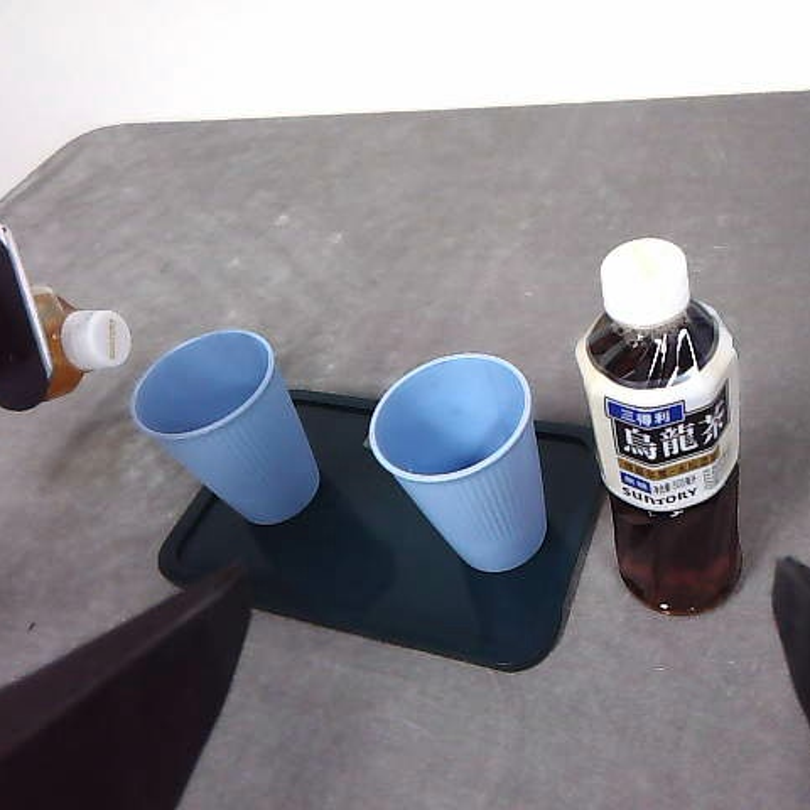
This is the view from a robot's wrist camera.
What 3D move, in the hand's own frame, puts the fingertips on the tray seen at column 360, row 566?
3.5 inches left, 7.2 inches down and 11.1 inches forward.
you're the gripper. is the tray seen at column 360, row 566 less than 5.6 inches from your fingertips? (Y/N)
N.
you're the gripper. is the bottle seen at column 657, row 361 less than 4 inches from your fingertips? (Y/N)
N.
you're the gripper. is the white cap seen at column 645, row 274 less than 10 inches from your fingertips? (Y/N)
Y.
